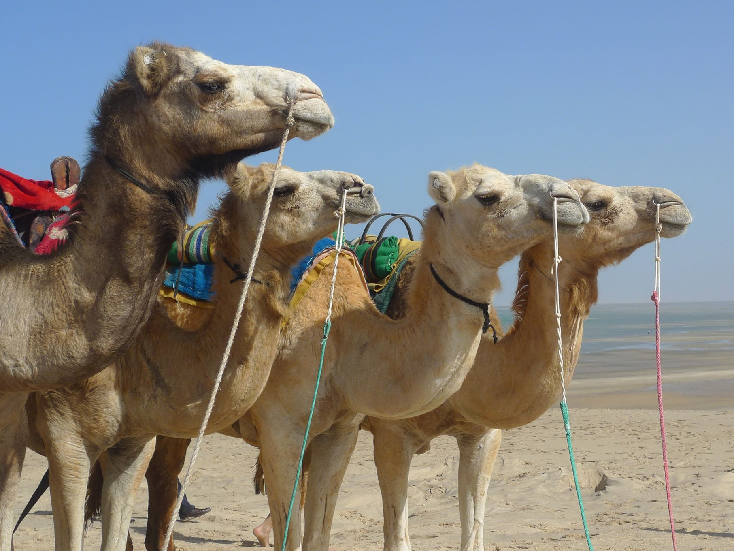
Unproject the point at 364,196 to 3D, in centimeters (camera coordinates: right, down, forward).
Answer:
(-1, -40, 430)

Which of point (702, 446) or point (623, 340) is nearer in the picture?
point (702, 446)

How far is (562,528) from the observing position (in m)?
7.32

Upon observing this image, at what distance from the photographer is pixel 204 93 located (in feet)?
11.1

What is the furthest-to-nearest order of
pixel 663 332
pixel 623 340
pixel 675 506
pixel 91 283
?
pixel 663 332
pixel 623 340
pixel 675 506
pixel 91 283

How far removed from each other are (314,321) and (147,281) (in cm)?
175

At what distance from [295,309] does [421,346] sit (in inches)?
33.2

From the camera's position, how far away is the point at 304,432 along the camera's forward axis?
467 cm

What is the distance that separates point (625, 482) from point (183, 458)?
5012 mm

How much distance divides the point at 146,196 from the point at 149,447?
1.88 m

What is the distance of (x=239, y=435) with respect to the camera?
5446 mm

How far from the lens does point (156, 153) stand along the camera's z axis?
11.2ft

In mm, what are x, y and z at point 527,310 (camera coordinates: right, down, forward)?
(969, 214, 5061)

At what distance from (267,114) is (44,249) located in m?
1.57

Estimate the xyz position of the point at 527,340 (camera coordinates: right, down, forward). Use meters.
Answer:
(0.95, 0.39, 4.98)

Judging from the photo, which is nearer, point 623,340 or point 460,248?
point 460,248

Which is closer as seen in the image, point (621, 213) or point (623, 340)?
point (621, 213)

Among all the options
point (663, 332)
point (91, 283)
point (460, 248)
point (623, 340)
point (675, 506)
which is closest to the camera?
point (91, 283)

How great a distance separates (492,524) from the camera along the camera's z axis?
7570mm

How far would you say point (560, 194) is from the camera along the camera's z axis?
4.25 metres

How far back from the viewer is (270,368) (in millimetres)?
4213

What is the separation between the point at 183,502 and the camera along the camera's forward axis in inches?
325

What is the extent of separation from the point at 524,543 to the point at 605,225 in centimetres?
321
